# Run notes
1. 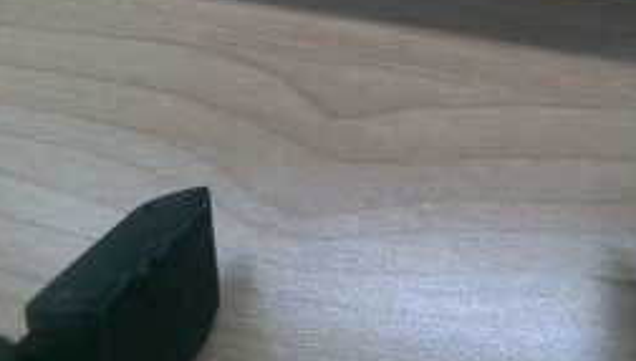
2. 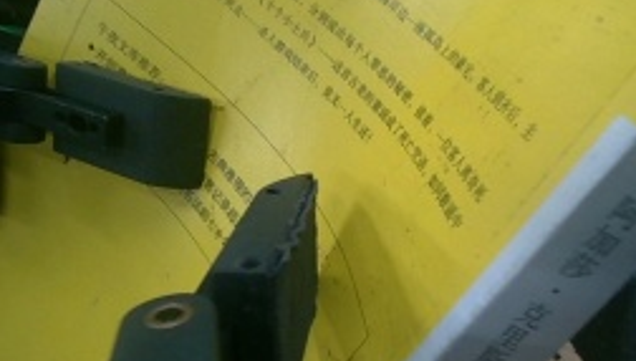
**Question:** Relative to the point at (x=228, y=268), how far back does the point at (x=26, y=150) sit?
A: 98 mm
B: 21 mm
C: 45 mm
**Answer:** A

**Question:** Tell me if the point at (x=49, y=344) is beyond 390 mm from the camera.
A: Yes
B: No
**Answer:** B

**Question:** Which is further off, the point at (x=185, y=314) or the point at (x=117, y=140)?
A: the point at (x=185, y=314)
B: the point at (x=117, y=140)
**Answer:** B

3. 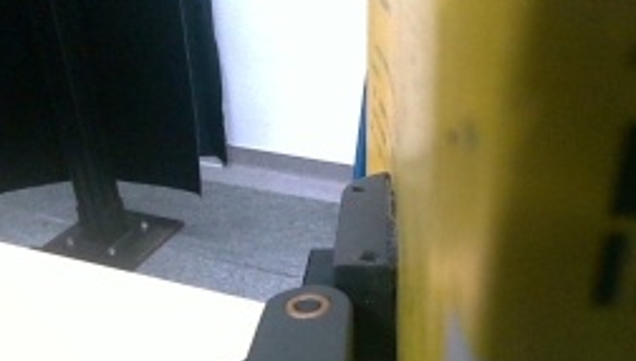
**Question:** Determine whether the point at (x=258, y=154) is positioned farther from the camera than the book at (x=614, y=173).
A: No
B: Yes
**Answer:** B

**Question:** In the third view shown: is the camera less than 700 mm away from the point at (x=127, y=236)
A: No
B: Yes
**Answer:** A

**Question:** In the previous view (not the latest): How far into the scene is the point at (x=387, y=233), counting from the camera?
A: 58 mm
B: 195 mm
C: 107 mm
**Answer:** C

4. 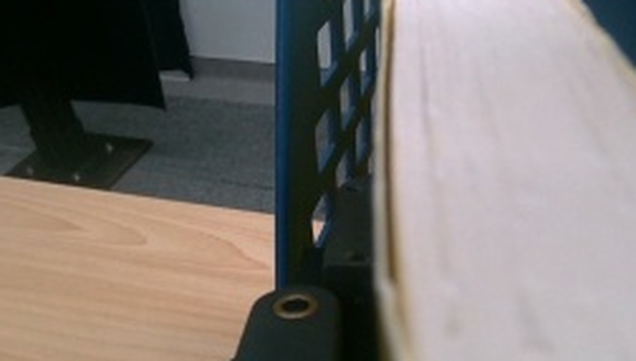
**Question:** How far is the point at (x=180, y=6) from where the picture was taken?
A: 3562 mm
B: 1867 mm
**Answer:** B

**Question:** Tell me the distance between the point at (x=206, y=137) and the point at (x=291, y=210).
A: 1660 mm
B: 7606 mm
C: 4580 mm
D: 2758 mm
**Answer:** A

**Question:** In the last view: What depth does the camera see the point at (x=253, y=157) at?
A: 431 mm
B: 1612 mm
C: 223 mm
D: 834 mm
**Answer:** B

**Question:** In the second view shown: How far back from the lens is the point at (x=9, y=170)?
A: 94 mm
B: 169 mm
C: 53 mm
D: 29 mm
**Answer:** B

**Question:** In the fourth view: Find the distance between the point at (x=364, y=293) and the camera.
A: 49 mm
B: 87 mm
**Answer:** B

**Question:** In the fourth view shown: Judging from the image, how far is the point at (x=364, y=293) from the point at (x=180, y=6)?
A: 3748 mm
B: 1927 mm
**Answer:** B

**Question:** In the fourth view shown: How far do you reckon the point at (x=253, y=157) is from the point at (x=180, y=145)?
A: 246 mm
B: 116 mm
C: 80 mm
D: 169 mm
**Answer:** A

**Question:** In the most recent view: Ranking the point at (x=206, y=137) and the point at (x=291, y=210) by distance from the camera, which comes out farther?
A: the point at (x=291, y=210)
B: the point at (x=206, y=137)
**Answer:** B

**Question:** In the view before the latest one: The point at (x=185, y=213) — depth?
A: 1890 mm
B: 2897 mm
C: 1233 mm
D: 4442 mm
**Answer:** A

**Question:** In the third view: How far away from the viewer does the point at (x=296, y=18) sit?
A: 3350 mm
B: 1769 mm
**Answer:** B

